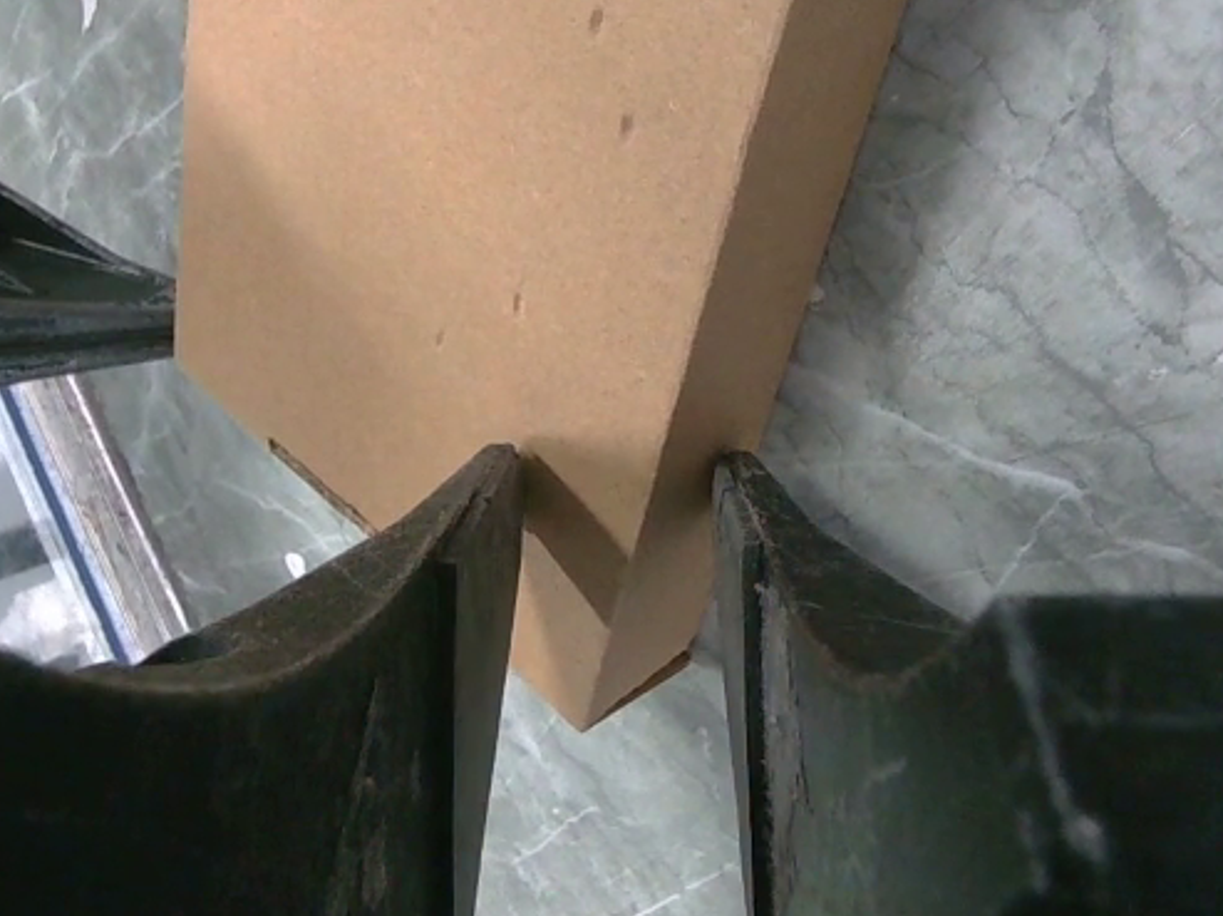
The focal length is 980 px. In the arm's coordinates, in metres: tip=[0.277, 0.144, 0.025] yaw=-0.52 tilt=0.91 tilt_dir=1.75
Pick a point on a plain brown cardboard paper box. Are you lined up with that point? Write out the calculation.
Plain brown cardboard paper box: pixel (544, 26)
Going straight down, the gripper lands at: (638, 458)
Gap right in the picture: about -0.005 m
Gap up in the picture: about 0.063 m
Picture right, in the arm's axes = (cos(yaw), sin(yaw)) = (cos(-0.52), sin(-0.52)) = (0.868, -0.497)
Picture up, in the arm's axes = (-sin(yaw), cos(yaw)) = (0.497, 0.868)
Move = gap right * picture right + gap up * picture up = -0.005 * (0.868, -0.497) + 0.063 * (0.497, 0.868) = (0.027, 0.057) m
Goal = tip + move = (0.277, 0.144) + (0.027, 0.057) = (0.304, 0.201) m
Length of the move = sqrt(0.027^2 + 0.057^2) = 0.063 m
Lined up (within 0.02 m)? 0.063 >= 0.02, so no
